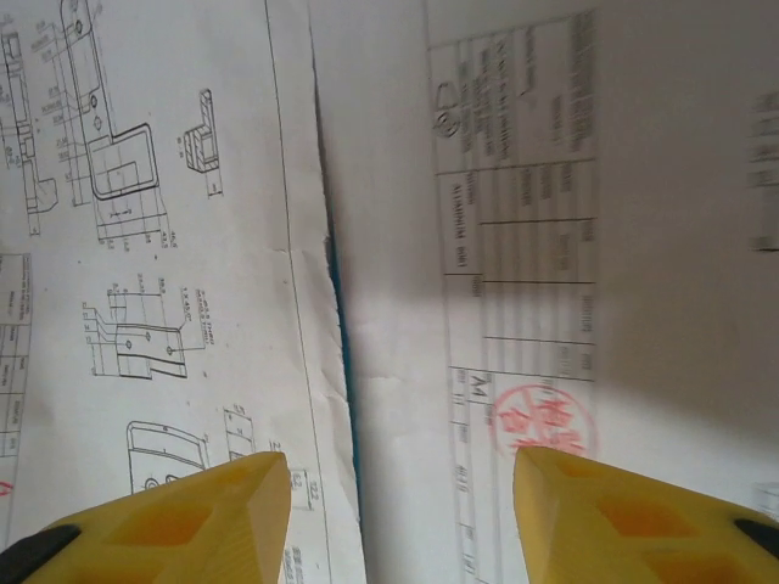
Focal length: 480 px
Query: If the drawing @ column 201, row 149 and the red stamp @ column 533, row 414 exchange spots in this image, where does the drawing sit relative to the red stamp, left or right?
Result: Right.
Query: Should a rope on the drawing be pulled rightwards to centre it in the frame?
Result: Yes.
